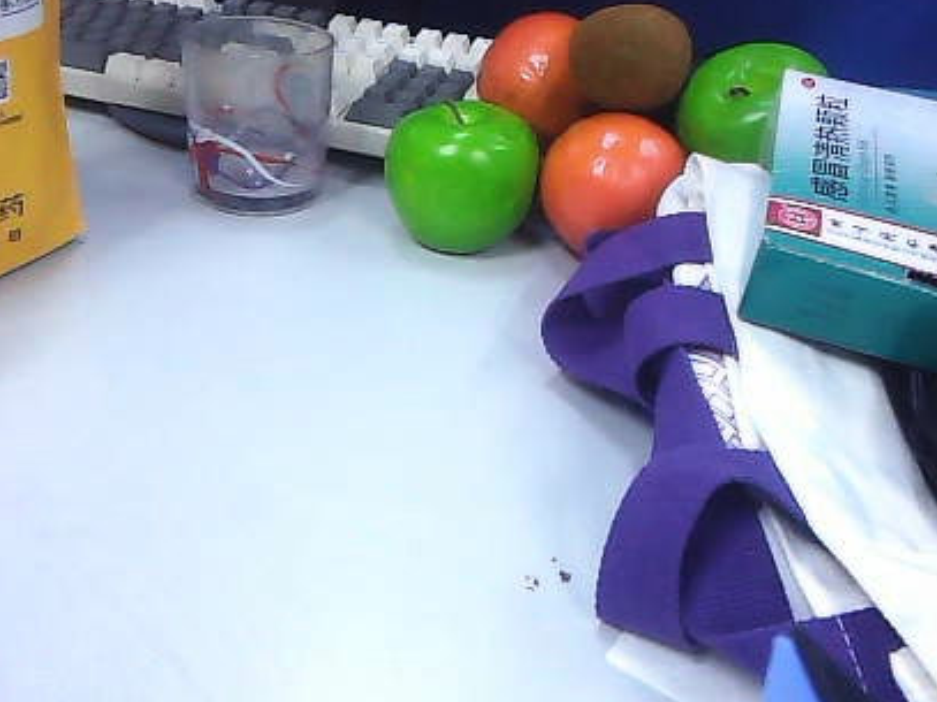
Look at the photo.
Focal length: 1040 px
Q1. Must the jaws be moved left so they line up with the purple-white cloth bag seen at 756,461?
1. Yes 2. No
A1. 2

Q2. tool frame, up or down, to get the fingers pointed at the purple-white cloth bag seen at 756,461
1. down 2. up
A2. 1

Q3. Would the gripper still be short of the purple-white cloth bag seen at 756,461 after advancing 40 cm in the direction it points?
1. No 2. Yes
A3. 1

